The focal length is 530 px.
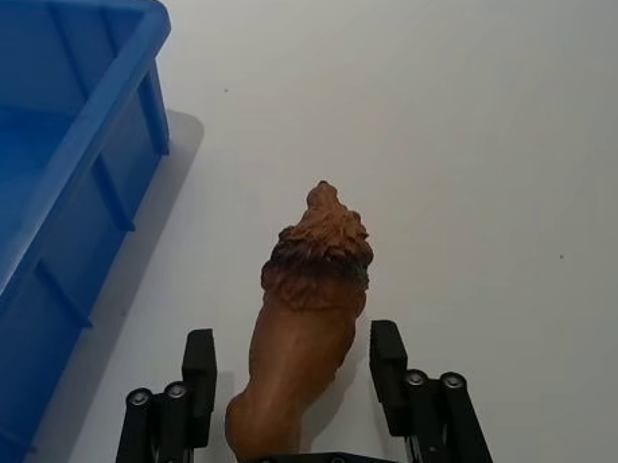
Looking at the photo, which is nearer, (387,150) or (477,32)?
(387,150)

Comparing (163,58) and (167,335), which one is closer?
(167,335)

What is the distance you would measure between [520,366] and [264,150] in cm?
15.0

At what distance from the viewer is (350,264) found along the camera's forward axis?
157mm

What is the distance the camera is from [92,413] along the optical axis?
18.8 cm

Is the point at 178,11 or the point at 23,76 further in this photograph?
the point at 178,11

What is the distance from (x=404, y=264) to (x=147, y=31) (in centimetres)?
14.3

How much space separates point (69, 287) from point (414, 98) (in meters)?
0.20

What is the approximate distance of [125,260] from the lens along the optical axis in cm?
22.4

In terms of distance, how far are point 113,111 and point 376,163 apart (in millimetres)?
133

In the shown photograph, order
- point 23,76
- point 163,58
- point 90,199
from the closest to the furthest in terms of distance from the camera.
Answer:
point 90,199, point 23,76, point 163,58

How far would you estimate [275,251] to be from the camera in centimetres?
16.5

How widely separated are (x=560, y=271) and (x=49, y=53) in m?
0.25

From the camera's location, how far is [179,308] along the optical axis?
21.4 cm

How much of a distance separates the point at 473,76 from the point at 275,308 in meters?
0.21

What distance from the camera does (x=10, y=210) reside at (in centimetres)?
23.2

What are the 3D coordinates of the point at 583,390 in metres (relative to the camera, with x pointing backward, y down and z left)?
(-0.208, 0.061, -0.104)

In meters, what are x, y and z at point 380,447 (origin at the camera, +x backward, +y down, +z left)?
(-0.190, 0.076, -0.025)

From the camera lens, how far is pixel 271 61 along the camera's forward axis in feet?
1.00

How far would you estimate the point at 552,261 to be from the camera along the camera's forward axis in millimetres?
240

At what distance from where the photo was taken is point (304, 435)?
7.47 inches

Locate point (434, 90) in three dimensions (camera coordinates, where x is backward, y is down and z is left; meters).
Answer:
(-0.299, -0.080, -0.070)

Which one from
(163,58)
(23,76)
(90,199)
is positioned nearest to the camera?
(90,199)
